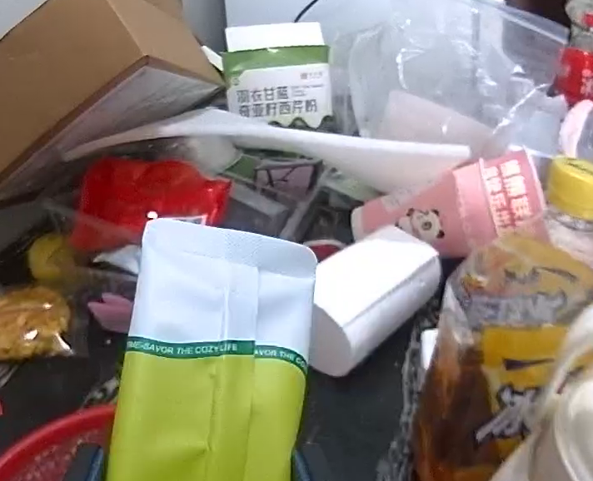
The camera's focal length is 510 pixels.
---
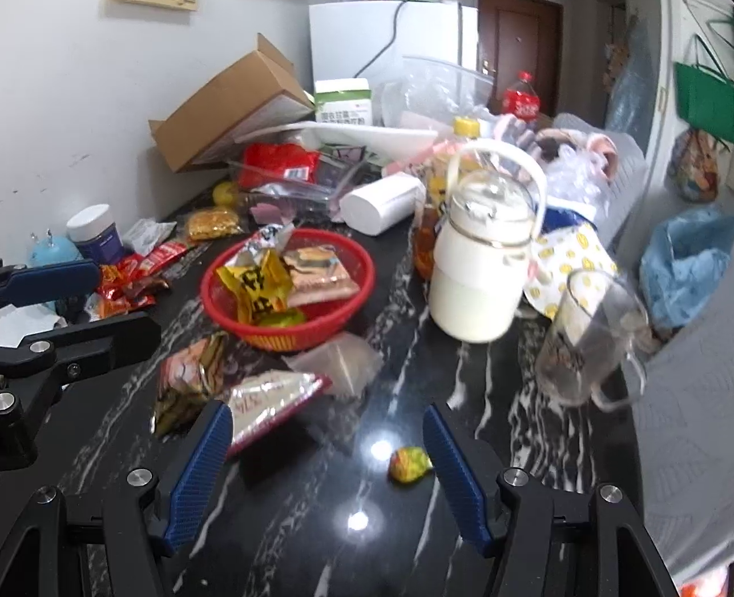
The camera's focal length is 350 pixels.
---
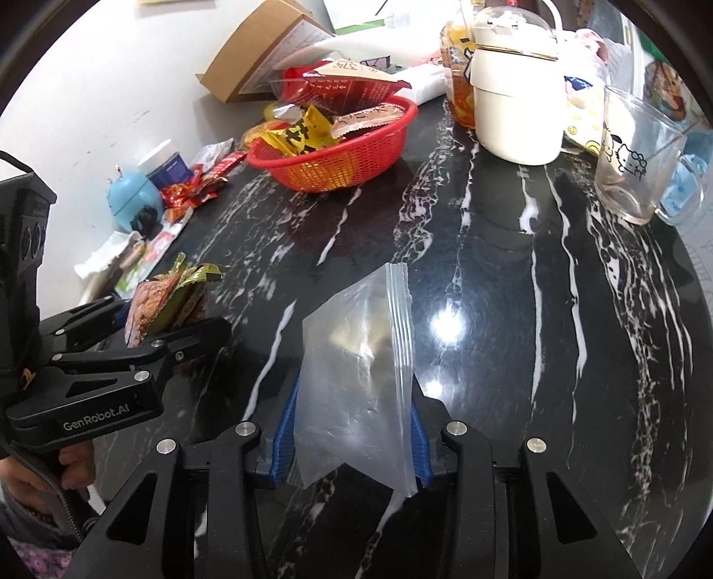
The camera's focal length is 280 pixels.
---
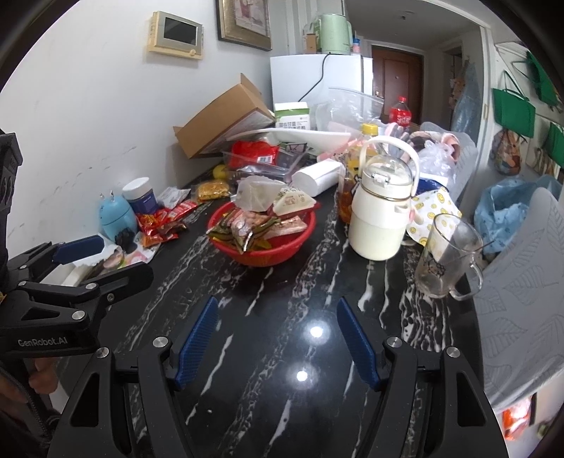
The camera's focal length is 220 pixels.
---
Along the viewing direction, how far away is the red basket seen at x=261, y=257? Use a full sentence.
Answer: The range from the camera to the red basket seen at x=261, y=257 is 302 millimeters.
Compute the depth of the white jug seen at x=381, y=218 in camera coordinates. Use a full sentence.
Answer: The white jug seen at x=381, y=218 sits 282 millimeters from the camera.
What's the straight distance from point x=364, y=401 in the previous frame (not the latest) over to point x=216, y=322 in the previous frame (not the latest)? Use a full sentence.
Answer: Point x=364, y=401 in the previous frame (not the latest) and point x=216, y=322 in the previous frame (not the latest) sit about 93 millimeters from each other.
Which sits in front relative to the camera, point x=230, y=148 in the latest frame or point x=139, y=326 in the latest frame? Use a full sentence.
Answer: Comparing point x=230, y=148 in the latest frame and point x=139, y=326 in the latest frame, the smaller distance from the camera belongs to point x=139, y=326 in the latest frame.
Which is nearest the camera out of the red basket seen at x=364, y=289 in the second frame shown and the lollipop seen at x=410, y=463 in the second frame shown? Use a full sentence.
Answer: Of the lollipop seen at x=410, y=463 in the second frame shown and the red basket seen at x=364, y=289 in the second frame shown, the one nearer the lens is the lollipop.
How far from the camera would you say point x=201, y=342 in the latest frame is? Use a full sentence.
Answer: Point x=201, y=342 in the latest frame sits 87 millimeters from the camera.
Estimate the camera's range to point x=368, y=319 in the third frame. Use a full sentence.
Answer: The range from the camera to point x=368, y=319 in the third frame is 108 millimeters.
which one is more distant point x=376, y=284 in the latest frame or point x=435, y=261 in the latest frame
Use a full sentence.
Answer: Comparing point x=376, y=284 in the latest frame with point x=435, y=261 in the latest frame, the object at greater depth is point x=376, y=284 in the latest frame.
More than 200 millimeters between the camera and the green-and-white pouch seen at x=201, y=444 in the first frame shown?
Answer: no
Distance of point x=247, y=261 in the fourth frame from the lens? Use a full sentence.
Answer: Point x=247, y=261 in the fourth frame is at a depth of 317 millimeters.
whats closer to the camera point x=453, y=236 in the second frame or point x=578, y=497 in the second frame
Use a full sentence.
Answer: Between point x=453, y=236 in the second frame and point x=578, y=497 in the second frame, the one closer to the camera is point x=578, y=497 in the second frame.
